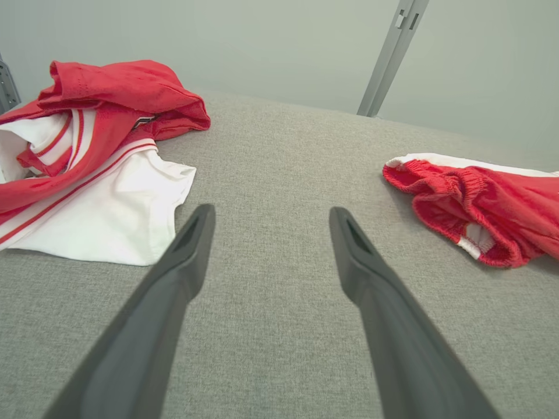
closer: point x=480, y=186 or point x=79, y=350	Point x=79, y=350
3D dist point x=71, y=252 to point x=194, y=312	96 mm
point x=540, y=305 depth (from camera)	238 mm
camera depth of point x=71, y=252	183 mm
measured depth of point x=255, y=20	588 mm
point x=194, y=312-point x=447, y=144 closer to camera	Point x=194, y=312
direct distance point x=540, y=305–point x=447, y=144	266 mm
